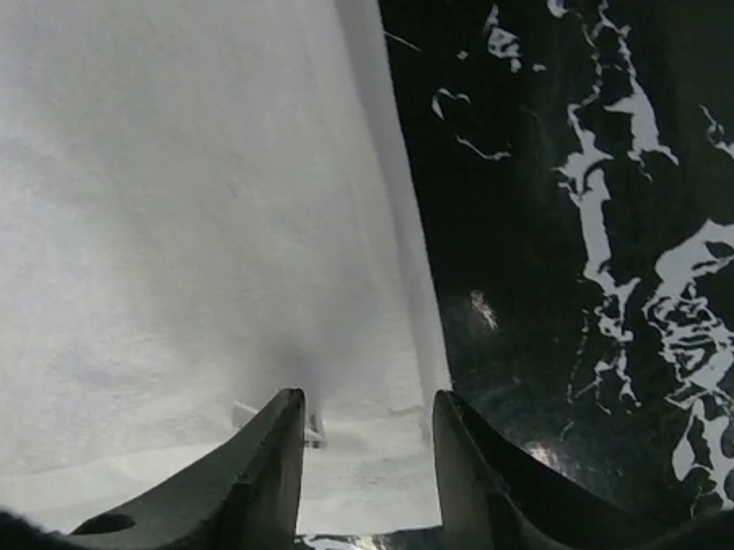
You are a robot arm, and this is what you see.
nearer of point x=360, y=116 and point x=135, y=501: point x=135, y=501
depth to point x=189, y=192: 16.3 cm
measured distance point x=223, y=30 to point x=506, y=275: 9.1 cm
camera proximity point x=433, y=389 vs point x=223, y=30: point x=223, y=30
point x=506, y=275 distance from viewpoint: 16.9 cm
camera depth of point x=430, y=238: 16.5 cm
